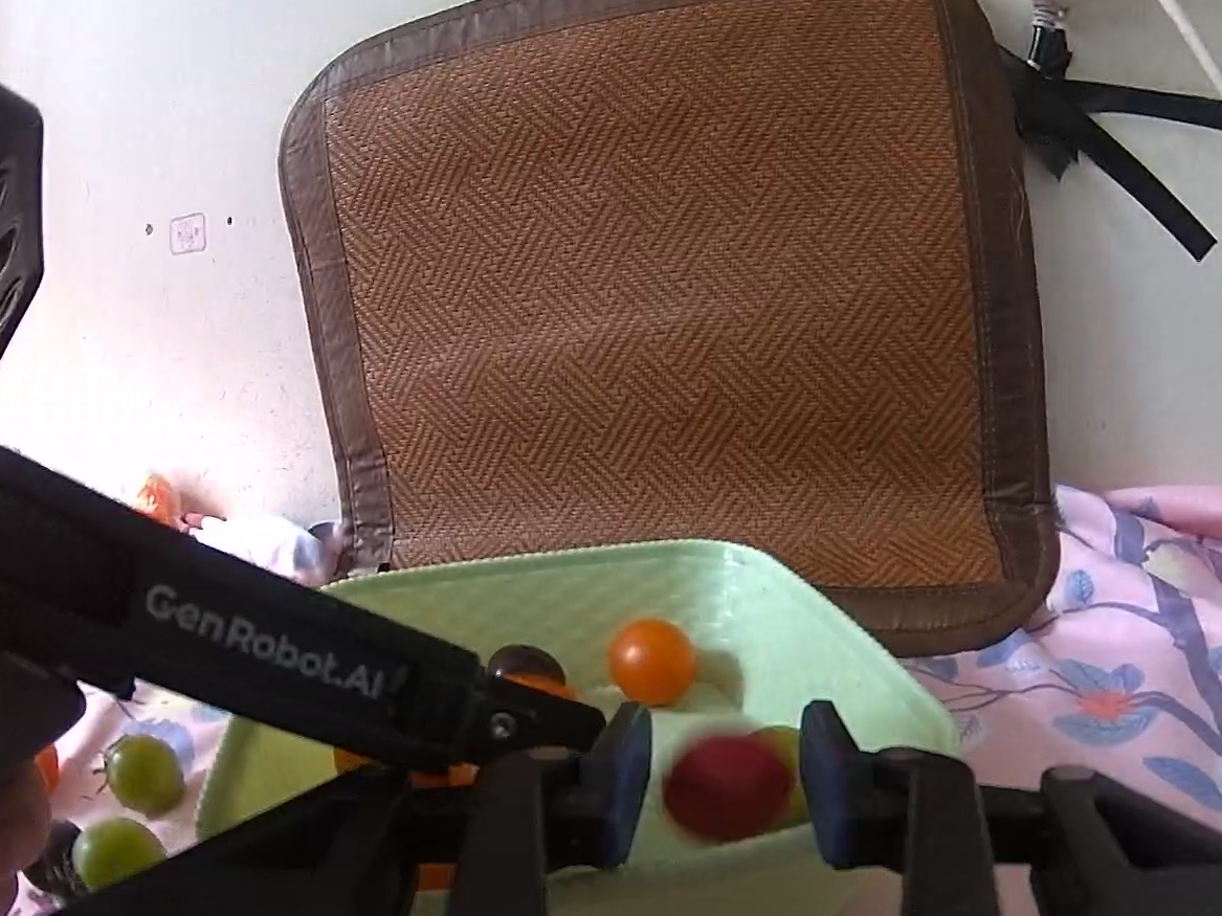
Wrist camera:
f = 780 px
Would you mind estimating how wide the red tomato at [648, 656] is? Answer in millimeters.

Around 29 millimeters across.

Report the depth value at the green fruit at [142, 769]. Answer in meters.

The depth is 0.192 meters.

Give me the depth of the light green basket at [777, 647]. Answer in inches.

Roughly 9.8 inches from the viewpoint.

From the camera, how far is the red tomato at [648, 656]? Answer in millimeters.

Close to 262 millimeters.

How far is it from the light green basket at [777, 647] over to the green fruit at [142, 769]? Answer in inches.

Approximately 8.5 inches.

